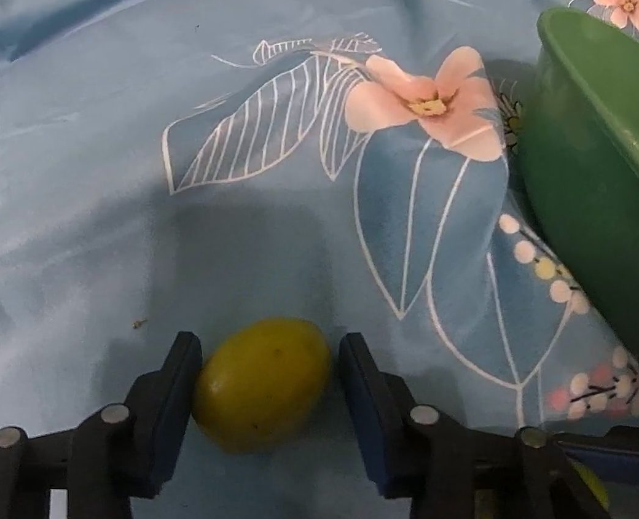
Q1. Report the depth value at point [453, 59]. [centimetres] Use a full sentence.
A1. Seen from the camera, point [453, 59] lies at a depth of 18 centimetres.

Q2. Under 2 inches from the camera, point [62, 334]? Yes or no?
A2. no

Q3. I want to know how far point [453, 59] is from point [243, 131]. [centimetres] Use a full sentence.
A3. A string stretched from point [453, 59] to point [243, 131] would measure 13 centimetres.

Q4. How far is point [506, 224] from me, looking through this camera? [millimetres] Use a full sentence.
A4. The distance from the camera to point [506, 224] is 120 millimetres.

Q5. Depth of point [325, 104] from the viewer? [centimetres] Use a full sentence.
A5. Point [325, 104] lies at roughly 15 centimetres from the camera.

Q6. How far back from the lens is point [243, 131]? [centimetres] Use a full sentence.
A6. The range from the camera to point [243, 131] is 14 centimetres.

